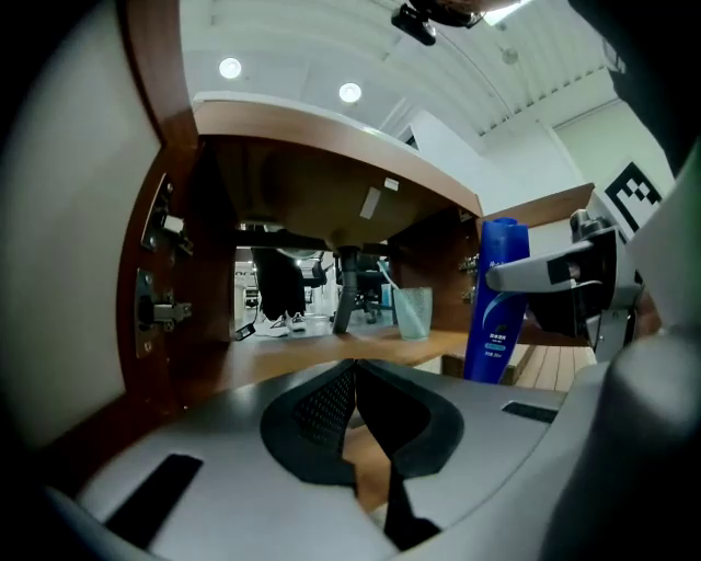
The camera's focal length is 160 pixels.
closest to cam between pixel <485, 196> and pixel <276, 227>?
pixel <276, 227>
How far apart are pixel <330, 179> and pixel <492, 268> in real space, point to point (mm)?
265 mm
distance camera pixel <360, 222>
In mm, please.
331 mm
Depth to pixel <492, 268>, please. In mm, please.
128 mm
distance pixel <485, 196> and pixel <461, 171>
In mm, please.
678 mm
